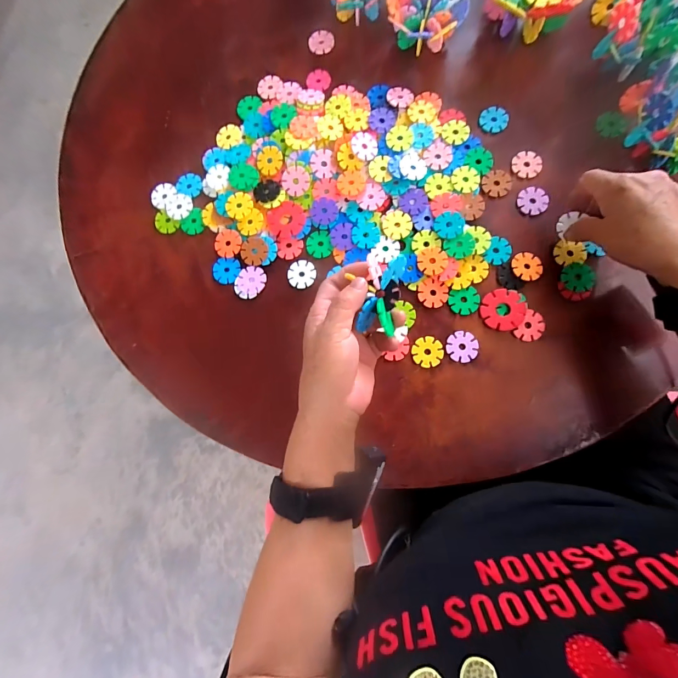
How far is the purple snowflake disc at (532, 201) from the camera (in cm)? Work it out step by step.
Endpoints: (515, 202), (549, 201)
Real span ≈ 3.7 cm
Span in the image = √((549 − 515)² + (202 − 201)²) = 34 px
Focal length ≈ 350 px
Depth = focal length × real span ÷ span in the image = 350 × 3.7 ÷ 34 = 38.1 cm
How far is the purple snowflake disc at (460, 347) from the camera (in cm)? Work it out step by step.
Endpoints: (445, 347), (479, 347)
Real span ≈ 3.5 cm
Span in the image = 479 − 445 = 34 px
Depth = focal length × real span ÷ span in the image = 350 × 3.5 ÷ 34 = 36.0 cm
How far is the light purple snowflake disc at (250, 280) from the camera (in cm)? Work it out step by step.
Endpoints: (234, 282), (266, 282)
Real span ≈ 3.7 cm
Span in the image = 266 − 234 = 32 px
Depth = focal length × real span ÷ span in the image = 350 × 3.7 ÷ 32 = 40.5 cm
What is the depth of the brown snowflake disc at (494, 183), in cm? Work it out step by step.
Endpoints: (481, 183), (512, 183)
Real span ≈ 3.5 cm
Span in the image = 512 − 481 = 31 px
Depth = focal length × real span ÷ span in the image = 350 × 3.5 ÷ 31 = 39.5 cm
